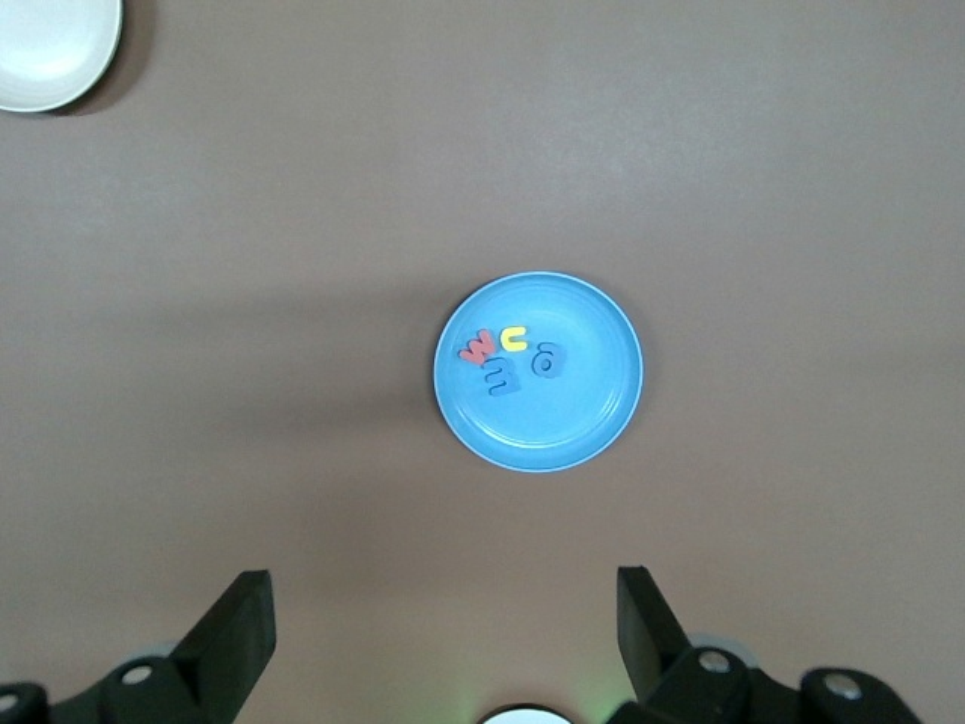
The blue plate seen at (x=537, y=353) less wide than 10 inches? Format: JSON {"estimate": true}
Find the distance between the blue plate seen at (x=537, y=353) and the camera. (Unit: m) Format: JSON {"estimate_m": 0.565}
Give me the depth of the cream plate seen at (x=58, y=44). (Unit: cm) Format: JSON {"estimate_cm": 50.7}
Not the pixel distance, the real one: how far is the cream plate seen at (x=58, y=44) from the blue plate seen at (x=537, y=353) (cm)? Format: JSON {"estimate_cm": 50.6}
